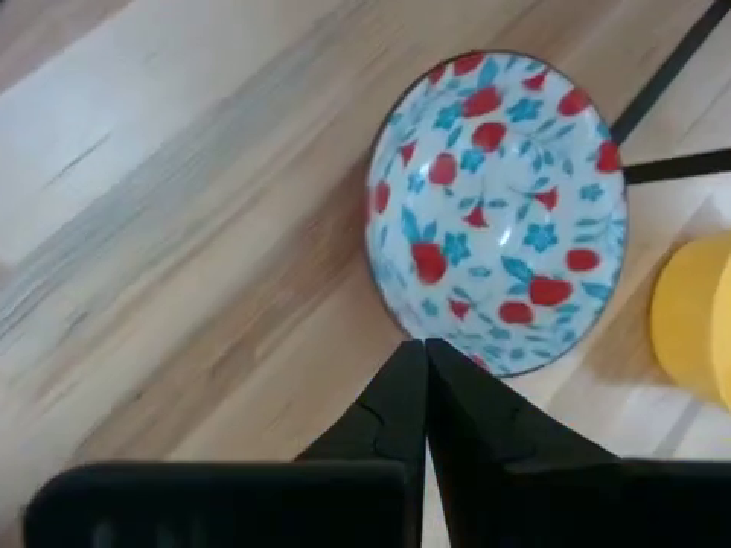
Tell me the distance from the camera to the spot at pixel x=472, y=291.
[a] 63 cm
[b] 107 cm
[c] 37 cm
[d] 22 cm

d

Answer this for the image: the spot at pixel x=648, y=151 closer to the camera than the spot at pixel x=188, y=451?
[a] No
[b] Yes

a

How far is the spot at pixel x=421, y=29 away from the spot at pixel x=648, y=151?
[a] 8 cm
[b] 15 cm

b

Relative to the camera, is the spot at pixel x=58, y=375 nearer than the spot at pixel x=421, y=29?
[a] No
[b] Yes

b

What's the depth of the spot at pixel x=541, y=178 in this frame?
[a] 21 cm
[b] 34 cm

a

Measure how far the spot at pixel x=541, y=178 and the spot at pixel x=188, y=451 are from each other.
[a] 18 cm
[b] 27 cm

a

